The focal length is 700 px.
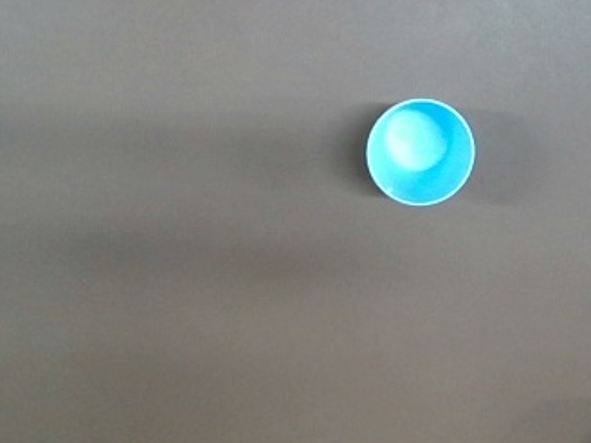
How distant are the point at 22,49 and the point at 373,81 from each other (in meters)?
0.290

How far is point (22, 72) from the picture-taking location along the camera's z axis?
23.72 inches

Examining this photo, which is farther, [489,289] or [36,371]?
[36,371]

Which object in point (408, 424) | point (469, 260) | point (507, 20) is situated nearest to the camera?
point (507, 20)

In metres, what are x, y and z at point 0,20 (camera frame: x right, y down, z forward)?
(-0.238, -0.164, 0.595)

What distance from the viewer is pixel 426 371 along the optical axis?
618 millimetres

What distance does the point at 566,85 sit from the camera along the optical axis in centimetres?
54.3

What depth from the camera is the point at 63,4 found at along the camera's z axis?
1.917ft

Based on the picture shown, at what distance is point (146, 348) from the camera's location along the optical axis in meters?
0.648

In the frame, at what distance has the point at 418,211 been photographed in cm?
58.5

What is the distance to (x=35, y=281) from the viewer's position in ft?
2.121

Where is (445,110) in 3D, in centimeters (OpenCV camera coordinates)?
(11.5, -8.5, 52.2)

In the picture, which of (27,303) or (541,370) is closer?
(541,370)

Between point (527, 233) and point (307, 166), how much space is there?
0.195 m

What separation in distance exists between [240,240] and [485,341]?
0.762 feet

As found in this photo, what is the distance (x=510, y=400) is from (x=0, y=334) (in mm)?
464

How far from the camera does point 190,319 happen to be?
636 mm

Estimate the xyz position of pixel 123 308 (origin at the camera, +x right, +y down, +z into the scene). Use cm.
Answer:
(-15.0, 7.7, 64.2)

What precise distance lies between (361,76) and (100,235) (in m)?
0.264

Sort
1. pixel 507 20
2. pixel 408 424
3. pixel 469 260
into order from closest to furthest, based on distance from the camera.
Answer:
pixel 507 20 < pixel 469 260 < pixel 408 424

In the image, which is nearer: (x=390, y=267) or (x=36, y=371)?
(x=390, y=267)

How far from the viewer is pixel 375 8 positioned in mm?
551

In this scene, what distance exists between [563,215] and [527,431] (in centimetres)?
20.4
